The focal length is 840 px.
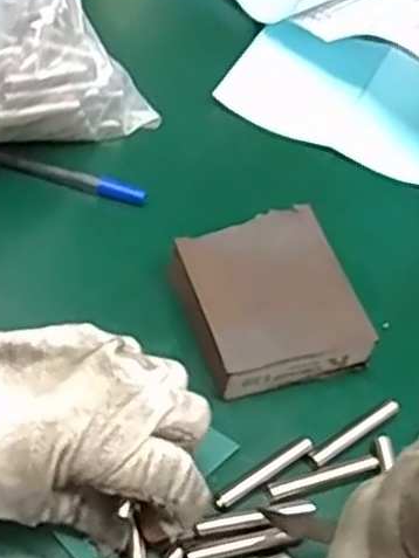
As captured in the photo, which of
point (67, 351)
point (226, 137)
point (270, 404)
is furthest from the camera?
point (226, 137)

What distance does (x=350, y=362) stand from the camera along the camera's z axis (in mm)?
371

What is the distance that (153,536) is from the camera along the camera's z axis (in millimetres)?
308

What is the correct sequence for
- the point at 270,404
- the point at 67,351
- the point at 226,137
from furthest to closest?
the point at 226,137 > the point at 270,404 > the point at 67,351

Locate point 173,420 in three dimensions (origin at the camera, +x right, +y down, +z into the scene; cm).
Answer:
(-1.3, 5.2, 30.0)

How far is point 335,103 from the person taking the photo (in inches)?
19.47

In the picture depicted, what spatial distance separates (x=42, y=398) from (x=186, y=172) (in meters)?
0.21

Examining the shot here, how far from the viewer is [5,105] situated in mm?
401

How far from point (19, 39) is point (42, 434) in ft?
0.68

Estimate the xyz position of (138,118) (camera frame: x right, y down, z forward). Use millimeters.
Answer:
(-39, -86, 469)

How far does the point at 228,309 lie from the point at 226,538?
0.10 m

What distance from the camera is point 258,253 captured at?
381 millimetres

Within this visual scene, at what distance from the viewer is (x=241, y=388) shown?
355 mm

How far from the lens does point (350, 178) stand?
0.47 metres

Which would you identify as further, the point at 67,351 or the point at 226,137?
the point at 226,137

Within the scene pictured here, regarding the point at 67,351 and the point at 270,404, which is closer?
the point at 67,351

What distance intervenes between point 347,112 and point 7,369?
281mm

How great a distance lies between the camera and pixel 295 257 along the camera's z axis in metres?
0.38

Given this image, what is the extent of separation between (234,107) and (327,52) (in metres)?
0.07

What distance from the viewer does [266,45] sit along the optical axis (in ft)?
1.68

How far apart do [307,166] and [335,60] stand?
0.271 feet

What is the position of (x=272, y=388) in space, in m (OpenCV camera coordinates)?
(0.027, 0.049, 0.367)
